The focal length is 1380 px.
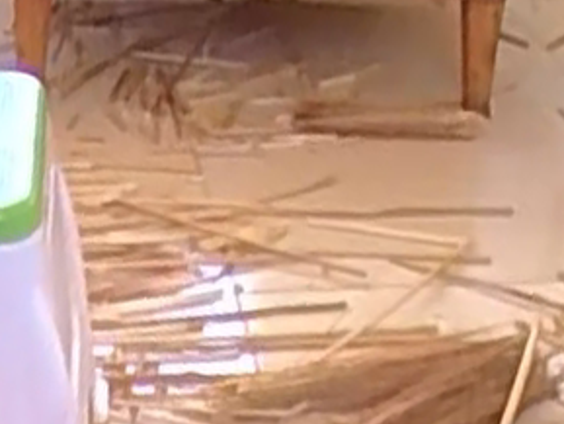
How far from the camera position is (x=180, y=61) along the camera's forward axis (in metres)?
2.022

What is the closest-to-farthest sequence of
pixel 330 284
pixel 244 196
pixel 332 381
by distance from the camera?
pixel 332 381, pixel 330 284, pixel 244 196

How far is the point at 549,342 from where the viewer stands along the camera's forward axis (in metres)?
1.398

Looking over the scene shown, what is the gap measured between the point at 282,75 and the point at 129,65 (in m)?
0.246

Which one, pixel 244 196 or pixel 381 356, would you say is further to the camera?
pixel 244 196

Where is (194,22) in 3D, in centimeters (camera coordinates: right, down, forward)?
(-15.0, -32.3, 236.7)

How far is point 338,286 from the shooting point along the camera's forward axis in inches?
60.10

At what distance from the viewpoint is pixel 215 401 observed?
129.8cm

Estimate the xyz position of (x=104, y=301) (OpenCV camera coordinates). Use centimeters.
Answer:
(-18.4, 9.3, 142.3)

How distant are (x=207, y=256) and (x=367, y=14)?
63.5 centimetres

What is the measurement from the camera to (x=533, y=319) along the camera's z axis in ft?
4.658

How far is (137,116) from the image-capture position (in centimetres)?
188.0

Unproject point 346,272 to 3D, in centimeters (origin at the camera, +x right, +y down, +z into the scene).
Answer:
(7.3, 6.9, 156.3)

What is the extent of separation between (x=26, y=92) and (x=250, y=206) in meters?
0.675

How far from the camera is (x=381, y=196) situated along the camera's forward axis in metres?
1.819

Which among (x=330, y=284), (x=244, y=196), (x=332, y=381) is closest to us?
(x=332, y=381)

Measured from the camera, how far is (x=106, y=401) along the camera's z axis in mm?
1236

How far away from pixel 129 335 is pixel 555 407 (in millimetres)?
422

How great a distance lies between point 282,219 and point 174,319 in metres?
0.282

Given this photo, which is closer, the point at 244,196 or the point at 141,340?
the point at 141,340

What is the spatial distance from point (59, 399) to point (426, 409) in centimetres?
38.4

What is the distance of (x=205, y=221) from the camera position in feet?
5.357
